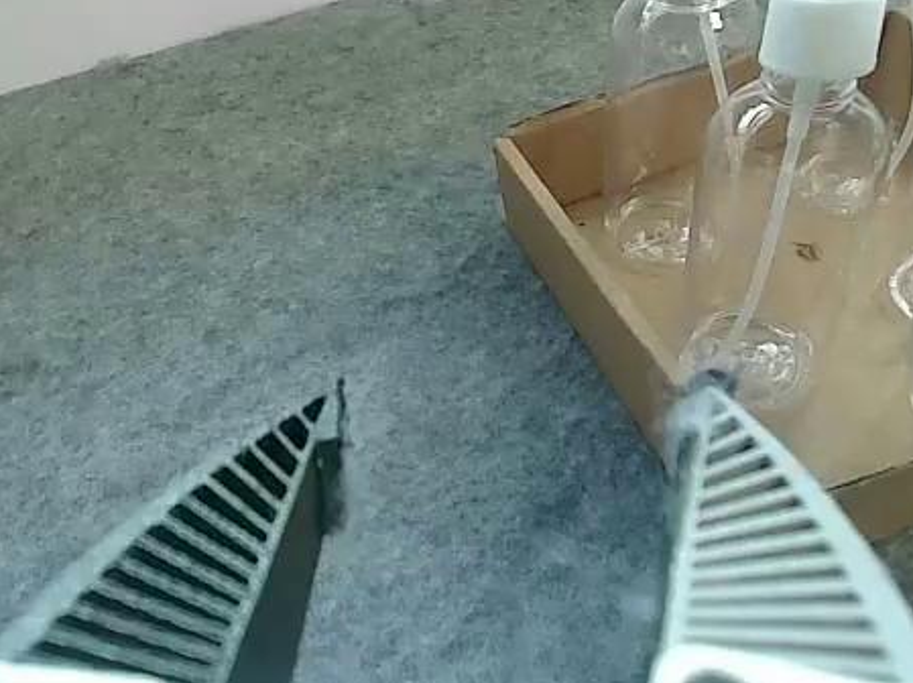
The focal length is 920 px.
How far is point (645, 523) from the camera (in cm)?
24.7
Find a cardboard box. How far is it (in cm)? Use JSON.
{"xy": [861, 438], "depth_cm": 25.3}
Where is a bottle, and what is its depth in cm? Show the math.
Position in the image: (798, 143)
Endpoints: (720, 108), (886, 148)
Size in pixels = √((886 − 720)² + (148 − 108)²) = 171 px
Actual size ≈ 3.7 cm
Depth = focal length × actual size ÷ size in pixels = 920 × 3.7 ÷ 171 = 19.9 cm
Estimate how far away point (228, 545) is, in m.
0.099
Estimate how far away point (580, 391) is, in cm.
28.0
